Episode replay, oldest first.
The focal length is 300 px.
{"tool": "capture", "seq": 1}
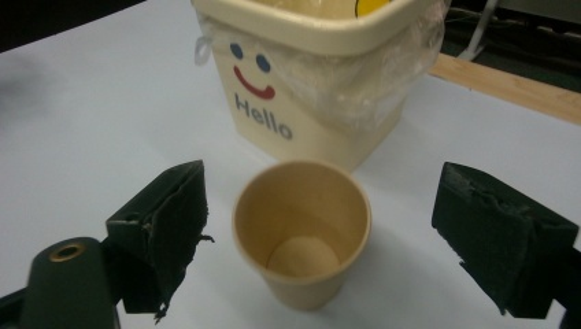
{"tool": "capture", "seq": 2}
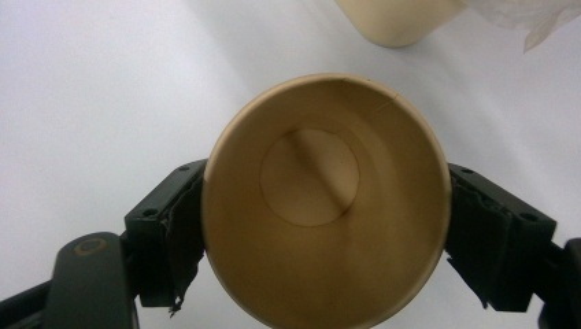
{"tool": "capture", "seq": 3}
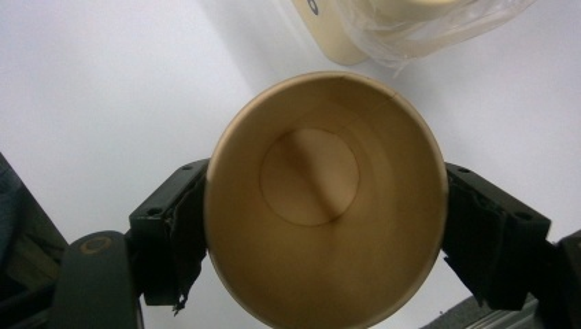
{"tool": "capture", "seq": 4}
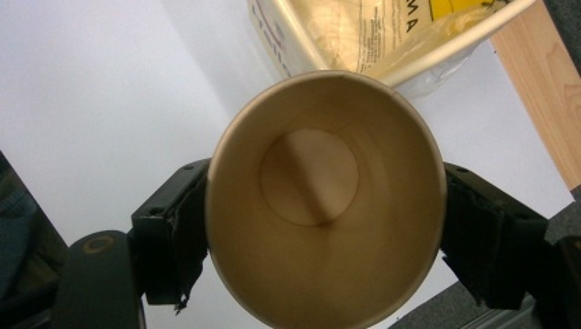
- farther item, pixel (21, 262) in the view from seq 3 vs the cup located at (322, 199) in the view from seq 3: pixel (21, 262) in the view from seq 3
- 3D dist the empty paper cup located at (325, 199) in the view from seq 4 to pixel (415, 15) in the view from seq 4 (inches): 8.8
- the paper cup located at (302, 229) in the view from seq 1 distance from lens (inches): 8.8
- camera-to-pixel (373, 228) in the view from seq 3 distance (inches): 4.7
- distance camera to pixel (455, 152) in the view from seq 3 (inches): 10.7
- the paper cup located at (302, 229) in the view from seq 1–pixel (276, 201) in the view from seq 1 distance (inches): 1.6
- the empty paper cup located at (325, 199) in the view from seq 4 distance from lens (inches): 6.4
